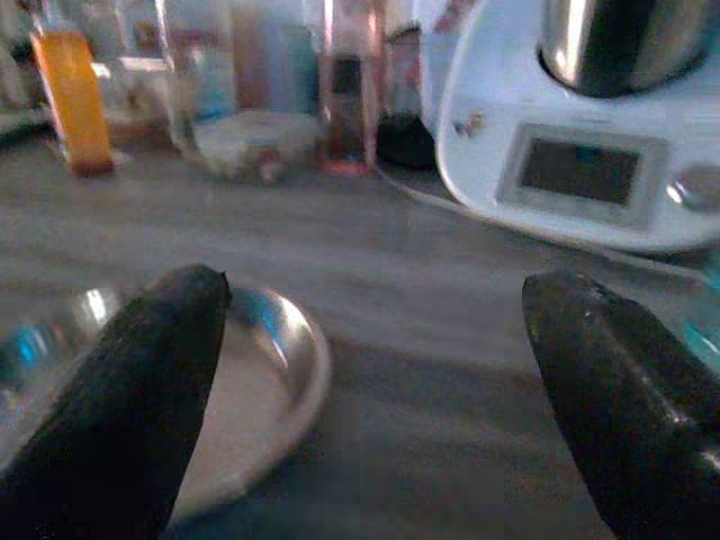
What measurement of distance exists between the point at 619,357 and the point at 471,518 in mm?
127

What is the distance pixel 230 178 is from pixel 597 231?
0.370 metres

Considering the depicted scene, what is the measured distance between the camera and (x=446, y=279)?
1.084 ft

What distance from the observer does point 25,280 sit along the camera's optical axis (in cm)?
31.1

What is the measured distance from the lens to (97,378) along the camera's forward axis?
6.1 cm

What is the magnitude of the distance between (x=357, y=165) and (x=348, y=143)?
0.104 ft

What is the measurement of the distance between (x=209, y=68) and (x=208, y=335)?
0.572 m

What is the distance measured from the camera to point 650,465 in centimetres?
6.1

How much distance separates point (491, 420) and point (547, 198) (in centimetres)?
22.1

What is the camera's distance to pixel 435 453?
193 millimetres

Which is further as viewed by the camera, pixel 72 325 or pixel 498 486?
pixel 72 325

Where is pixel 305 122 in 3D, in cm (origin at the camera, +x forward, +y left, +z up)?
(54.3, 6.7, 16.9)

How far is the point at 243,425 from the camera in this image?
20.2 centimetres

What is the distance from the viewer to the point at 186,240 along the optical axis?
37.5 cm

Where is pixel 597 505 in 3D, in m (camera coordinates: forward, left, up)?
(0.075, -0.039, -0.040)

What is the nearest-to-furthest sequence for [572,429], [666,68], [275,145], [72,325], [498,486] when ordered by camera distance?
[572,429]
[498,486]
[72,325]
[666,68]
[275,145]

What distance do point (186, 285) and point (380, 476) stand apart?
0.434 feet

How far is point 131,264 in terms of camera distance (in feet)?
1.098

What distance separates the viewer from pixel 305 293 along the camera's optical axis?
306mm

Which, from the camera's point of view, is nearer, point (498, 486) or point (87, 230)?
point (498, 486)

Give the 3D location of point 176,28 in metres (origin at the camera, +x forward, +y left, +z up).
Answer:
(0.543, 0.222, 0.281)

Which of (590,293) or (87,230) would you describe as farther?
(87,230)

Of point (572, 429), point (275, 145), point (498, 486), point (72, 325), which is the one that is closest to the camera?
point (572, 429)
